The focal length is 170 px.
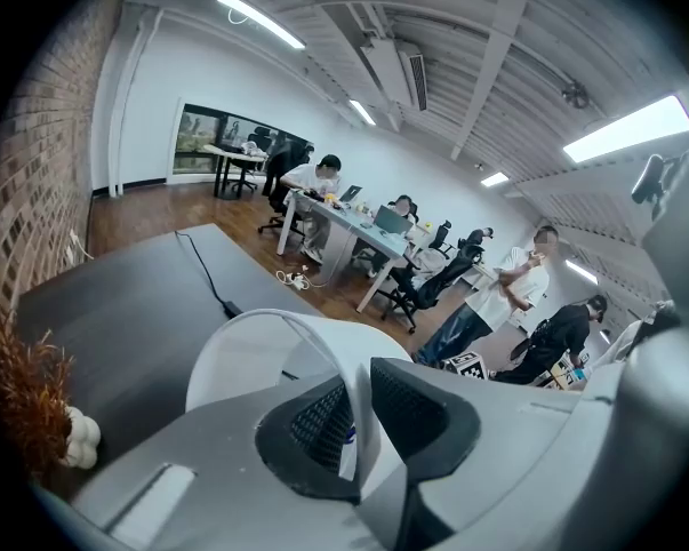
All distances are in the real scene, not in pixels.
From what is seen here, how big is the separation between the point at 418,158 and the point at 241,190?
4.050 metres

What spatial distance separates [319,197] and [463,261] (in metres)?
1.429

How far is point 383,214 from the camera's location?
1.602m

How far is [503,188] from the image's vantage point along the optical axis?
293.8cm

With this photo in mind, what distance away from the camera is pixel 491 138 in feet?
6.334

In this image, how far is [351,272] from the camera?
2236 millimetres

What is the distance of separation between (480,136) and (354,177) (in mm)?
3179

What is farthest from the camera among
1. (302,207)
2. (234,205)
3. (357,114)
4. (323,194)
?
(357,114)

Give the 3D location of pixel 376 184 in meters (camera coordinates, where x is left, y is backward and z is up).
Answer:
(-0.831, -4.231, 2.428)

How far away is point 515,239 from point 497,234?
1.783 feet

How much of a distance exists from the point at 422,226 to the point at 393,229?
96.17 inches

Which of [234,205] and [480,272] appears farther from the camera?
[480,272]

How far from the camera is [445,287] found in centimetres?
153.3

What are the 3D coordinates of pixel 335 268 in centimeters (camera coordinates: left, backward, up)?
(11.5, -216.4, 9.3)

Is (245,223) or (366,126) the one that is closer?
(245,223)

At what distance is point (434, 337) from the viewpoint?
1345mm

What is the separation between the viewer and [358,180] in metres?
4.374

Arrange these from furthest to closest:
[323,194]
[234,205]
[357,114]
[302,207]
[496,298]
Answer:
[357,114] → [234,205] → [302,207] → [323,194] → [496,298]

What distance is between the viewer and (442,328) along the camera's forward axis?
4.268 feet

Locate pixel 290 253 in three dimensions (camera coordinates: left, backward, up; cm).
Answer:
(64.5, -202.9, 26.6)

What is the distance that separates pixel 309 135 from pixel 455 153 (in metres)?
3.607

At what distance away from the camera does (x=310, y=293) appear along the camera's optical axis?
5.464ft

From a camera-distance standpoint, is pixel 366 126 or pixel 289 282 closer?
pixel 289 282
